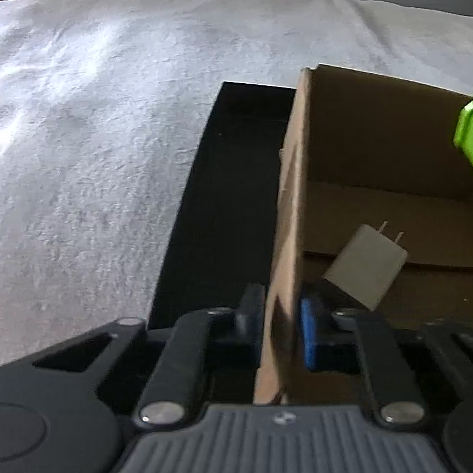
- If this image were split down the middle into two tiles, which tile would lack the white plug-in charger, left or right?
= left
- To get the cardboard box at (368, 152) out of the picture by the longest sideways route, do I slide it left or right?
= left
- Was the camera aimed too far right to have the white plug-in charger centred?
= no
